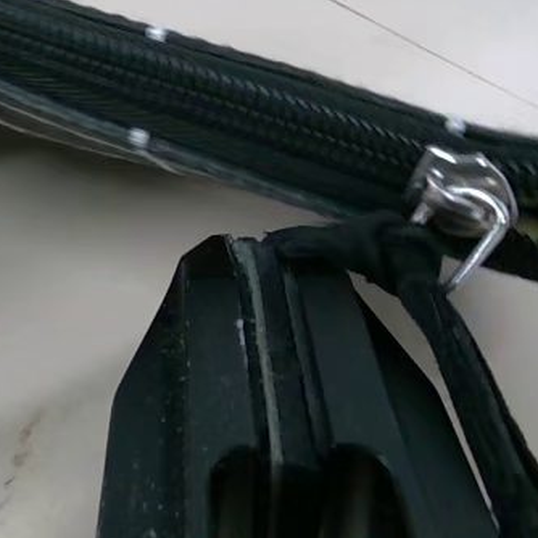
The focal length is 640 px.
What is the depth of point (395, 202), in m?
0.08
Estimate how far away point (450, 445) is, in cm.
6.0
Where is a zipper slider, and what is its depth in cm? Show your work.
Position in the image: (461, 198)
Edge pixels: (433, 146), (486, 256)
Apparent size = sqrt((486 - 433)^2 + (256 - 146)^2) = 122 px
Physical size ≈ 1.5 cm
Depth = focal length * physical size / apparent size = 640 * 1.5 / 122 = 7.9 cm
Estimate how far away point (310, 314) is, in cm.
6.8
